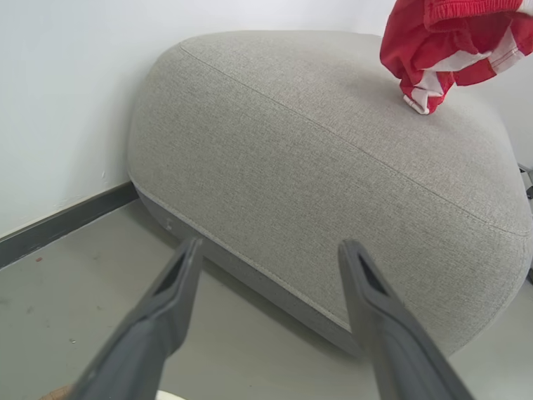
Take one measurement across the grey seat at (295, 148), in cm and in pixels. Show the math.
Physical size ≈ 52.6 cm
Edges: (158, 60), (515, 291)
Size in pixels = √((515 − 158)² + (291 − 60)²) = 425 px
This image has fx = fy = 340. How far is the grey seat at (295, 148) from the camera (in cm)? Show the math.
Distance from the camera = focal length × physical size / size in pixels = 340 × 52.6 / 425 = 42.1 cm
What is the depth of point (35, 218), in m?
0.481
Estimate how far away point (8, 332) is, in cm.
41.5
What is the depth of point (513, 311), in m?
0.852
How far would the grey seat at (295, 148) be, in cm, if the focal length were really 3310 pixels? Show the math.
Distance from the camera = focal length × physical size / size in pixels = 3310 × 52.6 / 425 = 409.7 cm
